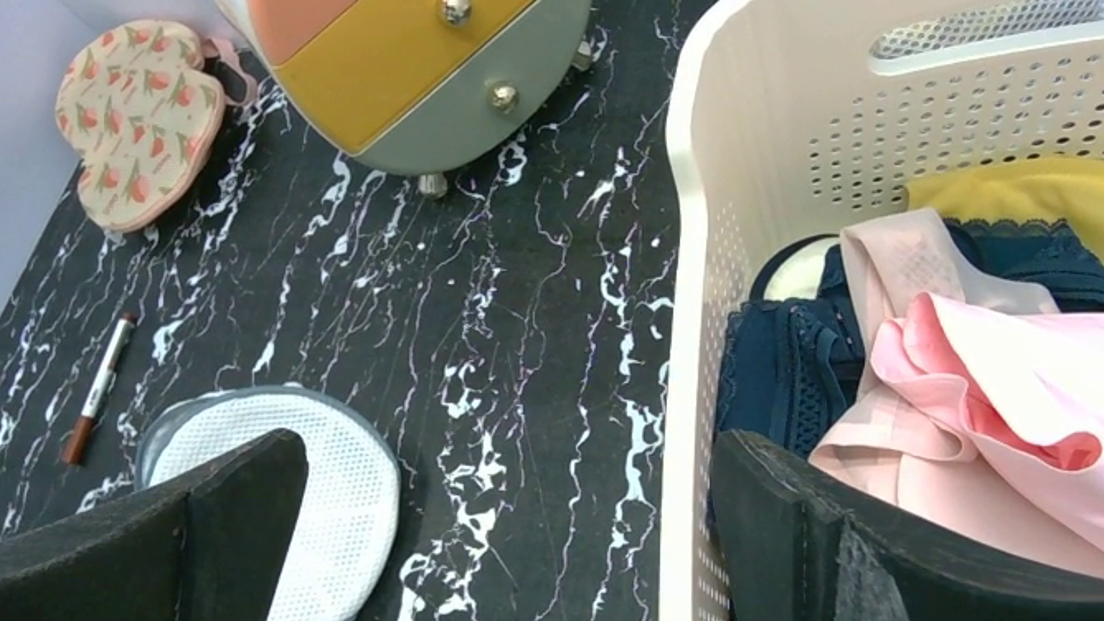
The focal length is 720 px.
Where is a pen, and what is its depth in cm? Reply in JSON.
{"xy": [124, 327], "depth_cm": 64.5}
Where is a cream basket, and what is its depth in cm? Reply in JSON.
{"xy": [809, 123], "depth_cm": 34.4}
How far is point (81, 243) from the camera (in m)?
0.737
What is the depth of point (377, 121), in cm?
47.8
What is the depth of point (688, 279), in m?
0.283
